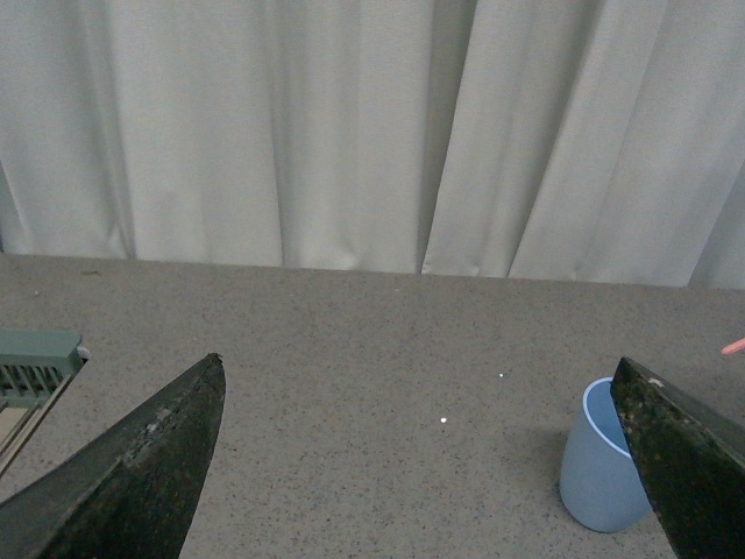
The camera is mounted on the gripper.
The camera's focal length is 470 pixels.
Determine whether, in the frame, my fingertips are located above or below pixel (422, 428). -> Above.
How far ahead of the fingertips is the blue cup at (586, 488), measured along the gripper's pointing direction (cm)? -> 14.1 cm.
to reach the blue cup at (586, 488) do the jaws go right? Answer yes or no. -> Yes.
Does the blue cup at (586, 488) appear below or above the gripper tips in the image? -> Below.
